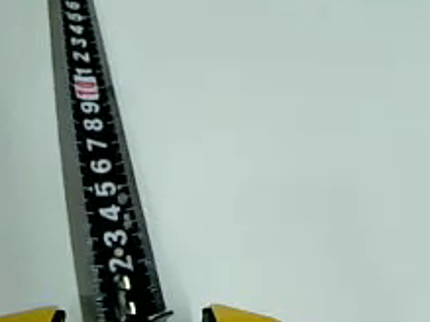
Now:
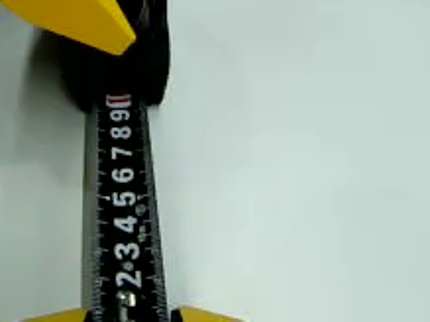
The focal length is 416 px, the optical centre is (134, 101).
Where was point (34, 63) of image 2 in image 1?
out of view
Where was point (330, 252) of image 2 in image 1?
[210, 0]
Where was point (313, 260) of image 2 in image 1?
[199, 3]
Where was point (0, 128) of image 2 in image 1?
out of view
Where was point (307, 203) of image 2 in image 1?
out of view
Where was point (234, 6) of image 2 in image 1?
out of view
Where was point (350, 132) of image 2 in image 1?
out of view
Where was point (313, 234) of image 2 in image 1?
out of view
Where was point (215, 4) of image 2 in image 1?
out of view
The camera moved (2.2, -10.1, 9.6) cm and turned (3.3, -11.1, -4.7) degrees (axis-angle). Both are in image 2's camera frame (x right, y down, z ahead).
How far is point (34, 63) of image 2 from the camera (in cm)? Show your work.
Match in image 1: out of view, so can't triangulate
Depth ≈ 22.3 cm
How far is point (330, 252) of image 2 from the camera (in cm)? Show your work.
Match in image 1: (210, 0)
Lens distortion: too large to triangulate
Depth ≈ 14.1 cm
